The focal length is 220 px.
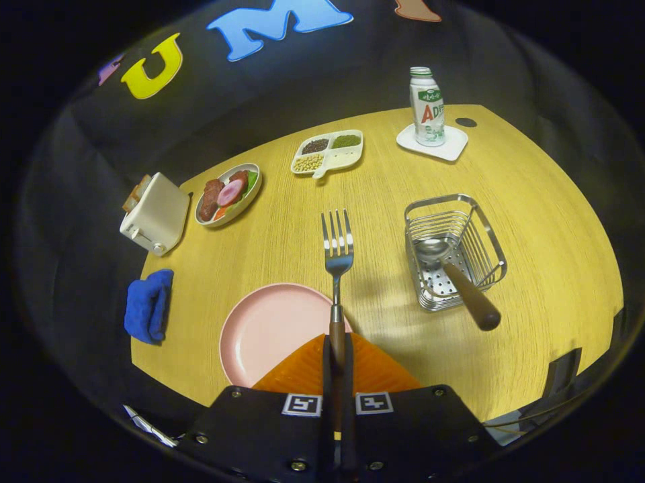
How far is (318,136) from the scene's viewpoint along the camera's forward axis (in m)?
0.51

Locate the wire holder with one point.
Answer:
(453, 251)

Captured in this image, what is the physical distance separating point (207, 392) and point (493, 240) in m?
0.45

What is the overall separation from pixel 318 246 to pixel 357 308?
0.12 meters

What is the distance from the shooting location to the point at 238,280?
1.145 ft

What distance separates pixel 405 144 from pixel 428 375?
1.468ft

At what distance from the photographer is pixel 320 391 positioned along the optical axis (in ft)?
0.24

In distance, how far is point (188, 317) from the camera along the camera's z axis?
1.141 ft

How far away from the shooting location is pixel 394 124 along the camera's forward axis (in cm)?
46.5

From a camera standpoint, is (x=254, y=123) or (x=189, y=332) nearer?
(x=189, y=332)

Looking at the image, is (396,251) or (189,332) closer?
(396,251)

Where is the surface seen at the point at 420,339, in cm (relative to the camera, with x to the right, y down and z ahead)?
(10.4, 12.2, 19.9)

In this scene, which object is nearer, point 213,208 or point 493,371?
point 493,371

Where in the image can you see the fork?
[338,251]

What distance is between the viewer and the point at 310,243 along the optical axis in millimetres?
335

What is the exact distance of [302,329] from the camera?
0.25 metres

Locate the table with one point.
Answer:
(542, 201)

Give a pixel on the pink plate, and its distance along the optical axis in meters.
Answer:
(267,332), 0.267 meters

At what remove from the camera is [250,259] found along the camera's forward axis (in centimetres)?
36.5

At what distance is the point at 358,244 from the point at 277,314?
156mm

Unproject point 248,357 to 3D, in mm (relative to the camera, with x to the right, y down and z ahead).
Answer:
(-106, 182, 252)
